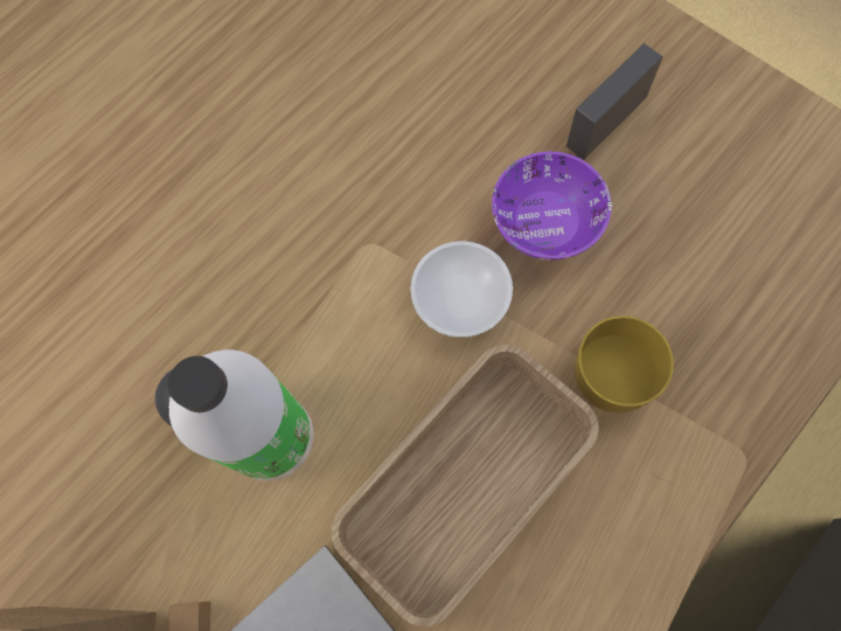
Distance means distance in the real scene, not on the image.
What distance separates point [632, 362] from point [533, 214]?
~15 centimetres.

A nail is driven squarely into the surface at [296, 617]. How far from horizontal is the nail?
~90°.

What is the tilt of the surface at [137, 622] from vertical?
~0°.

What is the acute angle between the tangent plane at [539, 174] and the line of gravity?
~40°.

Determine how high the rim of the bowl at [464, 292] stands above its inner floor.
~2 centimetres.

